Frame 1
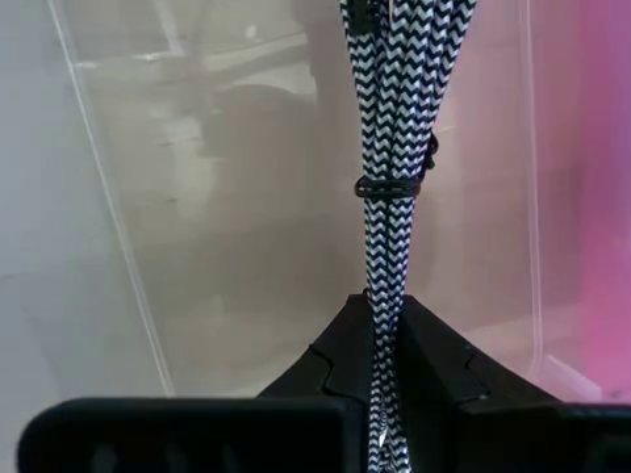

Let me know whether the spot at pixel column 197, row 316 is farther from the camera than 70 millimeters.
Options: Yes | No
Yes
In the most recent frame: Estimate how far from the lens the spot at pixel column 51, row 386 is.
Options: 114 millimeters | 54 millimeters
114 millimeters
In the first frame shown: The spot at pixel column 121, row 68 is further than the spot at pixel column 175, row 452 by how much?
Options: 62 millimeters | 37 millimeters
62 millimeters
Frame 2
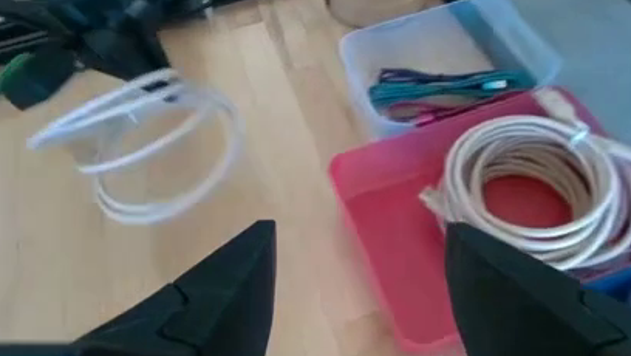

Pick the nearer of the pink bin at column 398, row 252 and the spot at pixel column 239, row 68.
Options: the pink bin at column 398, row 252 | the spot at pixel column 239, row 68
the pink bin at column 398, row 252
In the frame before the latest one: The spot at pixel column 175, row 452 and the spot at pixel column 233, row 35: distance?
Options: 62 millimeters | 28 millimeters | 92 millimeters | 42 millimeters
92 millimeters
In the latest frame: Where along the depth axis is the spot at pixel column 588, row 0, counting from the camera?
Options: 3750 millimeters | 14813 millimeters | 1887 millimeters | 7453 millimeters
1887 millimeters
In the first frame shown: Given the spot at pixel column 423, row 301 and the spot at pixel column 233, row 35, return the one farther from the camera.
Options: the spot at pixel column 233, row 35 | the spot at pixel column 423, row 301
the spot at pixel column 423, row 301
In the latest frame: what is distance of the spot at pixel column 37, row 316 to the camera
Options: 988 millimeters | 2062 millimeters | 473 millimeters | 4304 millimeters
473 millimeters
